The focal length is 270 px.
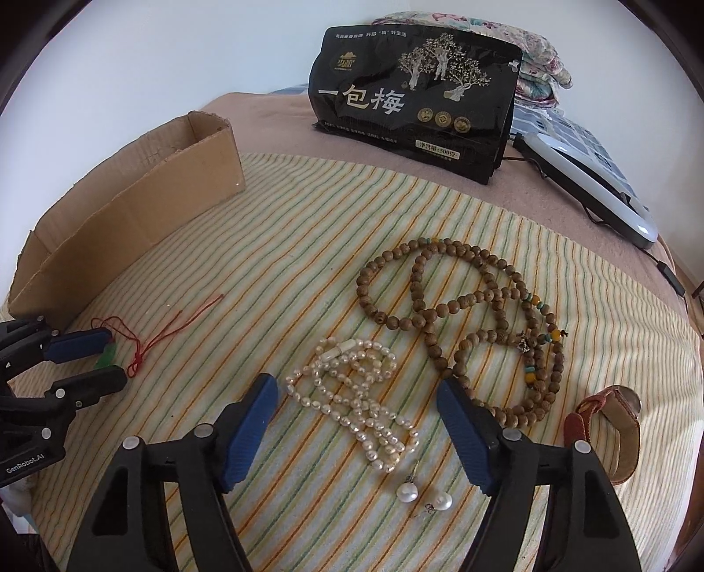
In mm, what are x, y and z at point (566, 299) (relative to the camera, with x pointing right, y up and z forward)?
(144, 4, 141)

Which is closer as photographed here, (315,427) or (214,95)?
(315,427)

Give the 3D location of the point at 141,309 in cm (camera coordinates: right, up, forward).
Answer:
(-14.3, -0.2, 14.1)

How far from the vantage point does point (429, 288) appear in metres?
0.147

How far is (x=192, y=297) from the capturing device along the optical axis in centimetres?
14.6

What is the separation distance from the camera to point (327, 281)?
151 mm

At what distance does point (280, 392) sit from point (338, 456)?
0.039m

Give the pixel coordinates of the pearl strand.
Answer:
(357, 405)

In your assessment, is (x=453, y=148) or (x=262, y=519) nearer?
(x=262, y=519)

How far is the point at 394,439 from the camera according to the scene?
102 mm

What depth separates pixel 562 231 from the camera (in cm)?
19.0

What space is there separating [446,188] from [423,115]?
0.299 ft

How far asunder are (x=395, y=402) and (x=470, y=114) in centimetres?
24.4

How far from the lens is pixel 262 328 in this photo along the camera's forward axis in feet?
0.442

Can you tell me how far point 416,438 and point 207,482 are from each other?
8.5 centimetres

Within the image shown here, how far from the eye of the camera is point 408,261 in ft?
0.521

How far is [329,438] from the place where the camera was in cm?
10.6

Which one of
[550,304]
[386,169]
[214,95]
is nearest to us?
[550,304]
